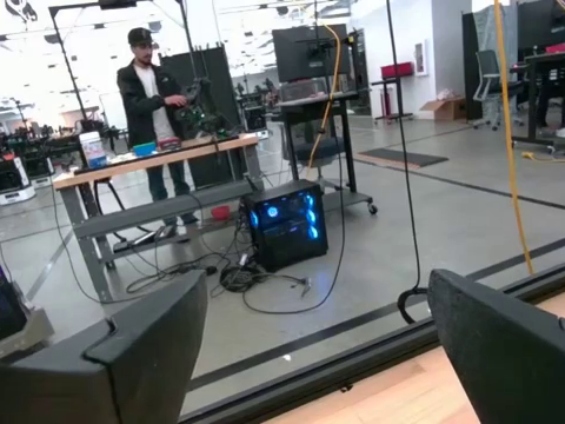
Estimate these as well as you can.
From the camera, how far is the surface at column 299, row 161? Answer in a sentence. The depth of the surface at column 299, row 161 is 264 cm.
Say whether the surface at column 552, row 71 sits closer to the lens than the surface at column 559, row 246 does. no
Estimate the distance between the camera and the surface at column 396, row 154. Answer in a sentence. The distance from the camera to the surface at column 396, row 154 is 379 cm.
